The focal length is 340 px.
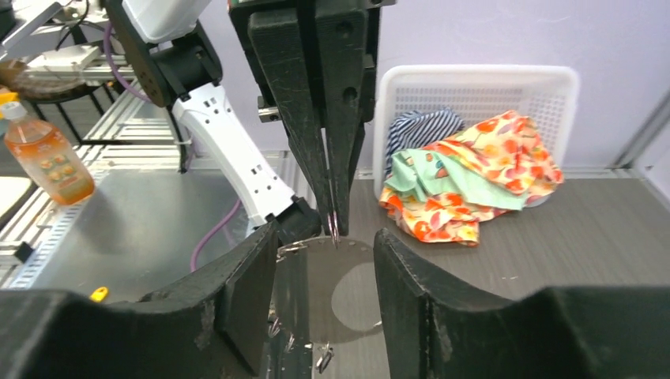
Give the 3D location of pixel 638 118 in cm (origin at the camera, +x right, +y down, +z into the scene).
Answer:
(66.7, -16.4, 73.2)

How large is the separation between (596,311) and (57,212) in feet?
2.79

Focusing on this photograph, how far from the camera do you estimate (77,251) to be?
1.983 ft

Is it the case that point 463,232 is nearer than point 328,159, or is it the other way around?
point 328,159

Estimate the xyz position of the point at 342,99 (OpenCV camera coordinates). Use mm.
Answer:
(6, -47, 171)

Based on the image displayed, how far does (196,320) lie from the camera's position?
61 millimetres

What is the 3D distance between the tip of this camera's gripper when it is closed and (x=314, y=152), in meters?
0.05

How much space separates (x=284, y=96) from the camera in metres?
0.17

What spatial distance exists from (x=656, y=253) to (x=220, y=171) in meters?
0.85

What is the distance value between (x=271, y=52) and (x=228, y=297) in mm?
116

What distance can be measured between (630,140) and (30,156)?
122.1 cm

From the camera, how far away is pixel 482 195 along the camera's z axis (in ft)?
2.06

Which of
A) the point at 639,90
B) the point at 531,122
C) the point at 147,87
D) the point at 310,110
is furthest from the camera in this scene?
the point at 639,90

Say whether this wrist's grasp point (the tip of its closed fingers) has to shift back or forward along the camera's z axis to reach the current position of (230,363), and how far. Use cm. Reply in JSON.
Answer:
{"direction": "back", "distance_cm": 6.7}

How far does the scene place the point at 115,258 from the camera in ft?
1.95

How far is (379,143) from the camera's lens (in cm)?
63.6

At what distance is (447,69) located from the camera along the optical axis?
0.58 m

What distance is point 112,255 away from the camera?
0.60 meters

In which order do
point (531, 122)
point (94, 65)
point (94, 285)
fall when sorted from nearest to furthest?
1. point (94, 285)
2. point (531, 122)
3. point (94, 65)

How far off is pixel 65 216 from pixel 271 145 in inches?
16.98

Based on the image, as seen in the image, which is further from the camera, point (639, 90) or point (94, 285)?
point (639, 90)

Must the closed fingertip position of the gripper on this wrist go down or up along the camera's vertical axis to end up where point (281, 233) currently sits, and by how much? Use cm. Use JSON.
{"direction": "down", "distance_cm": 3.5}

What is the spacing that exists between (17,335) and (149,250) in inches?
25.67

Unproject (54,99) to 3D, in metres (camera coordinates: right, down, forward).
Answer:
(-1.070, -0.367, 1.311)

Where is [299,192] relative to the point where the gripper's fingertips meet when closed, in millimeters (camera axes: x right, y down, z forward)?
(-61, -21, 562)

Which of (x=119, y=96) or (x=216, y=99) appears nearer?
(x=216, y=99)

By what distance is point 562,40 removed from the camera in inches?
24.17
